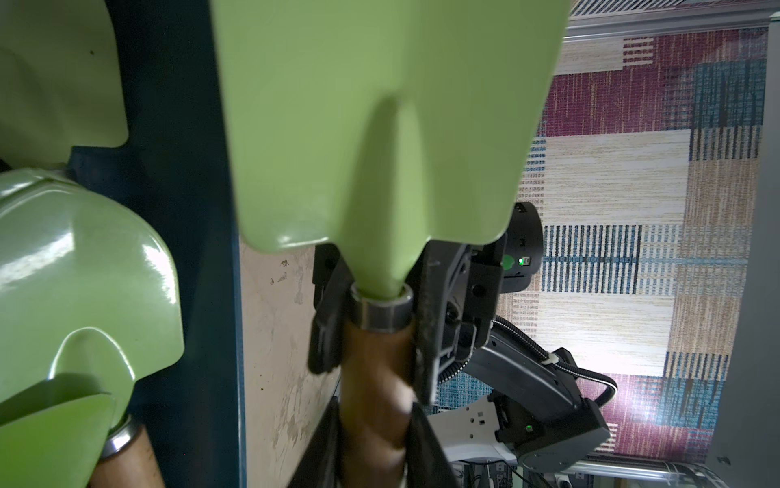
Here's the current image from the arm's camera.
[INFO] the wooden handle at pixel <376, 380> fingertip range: 3 cm
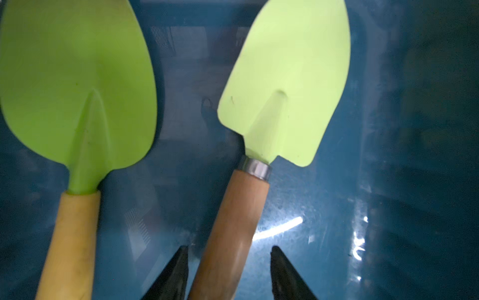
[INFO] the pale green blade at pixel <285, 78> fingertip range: 9 cm
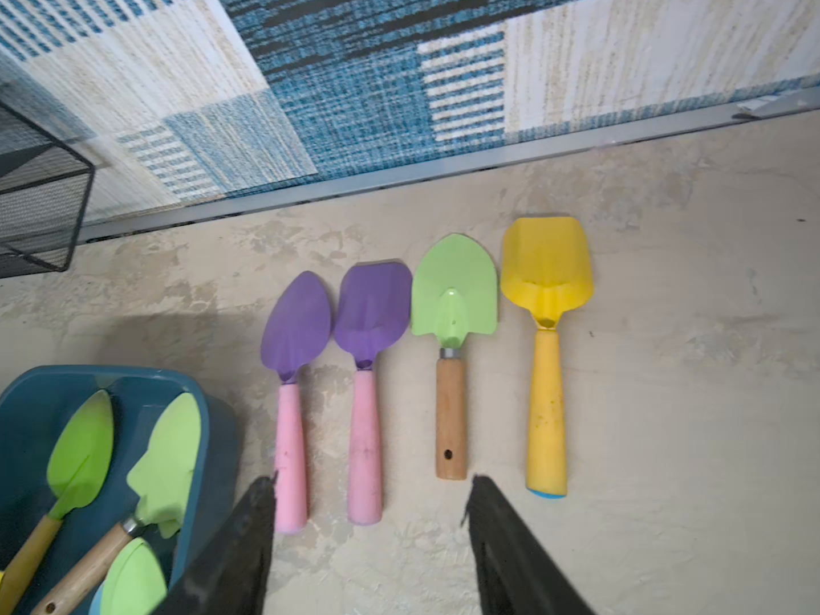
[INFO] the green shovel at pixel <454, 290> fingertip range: 24 cm
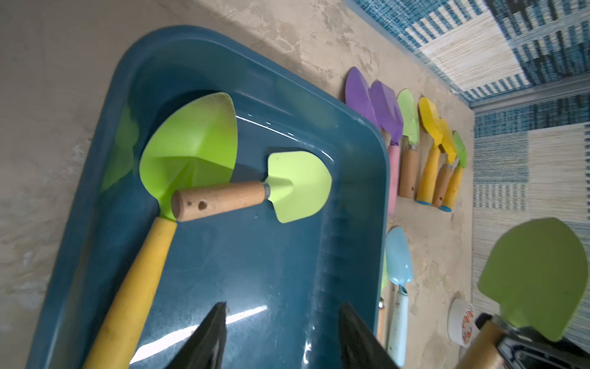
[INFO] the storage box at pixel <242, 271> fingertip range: 13 cm
